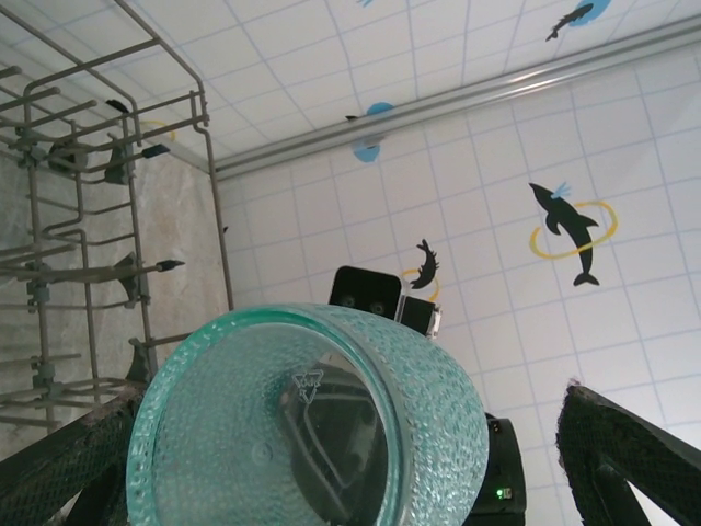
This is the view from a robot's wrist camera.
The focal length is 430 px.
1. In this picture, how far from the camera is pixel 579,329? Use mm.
674 millimeters from the camera.
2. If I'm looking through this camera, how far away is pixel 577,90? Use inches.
Looks like 27.2 inches.
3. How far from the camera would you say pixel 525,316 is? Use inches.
Looks like 27.2 inches.
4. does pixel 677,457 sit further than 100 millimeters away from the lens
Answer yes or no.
No
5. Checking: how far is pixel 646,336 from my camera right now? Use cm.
Maybe 65.5 centimeters.
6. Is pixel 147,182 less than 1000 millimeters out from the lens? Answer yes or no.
Yes
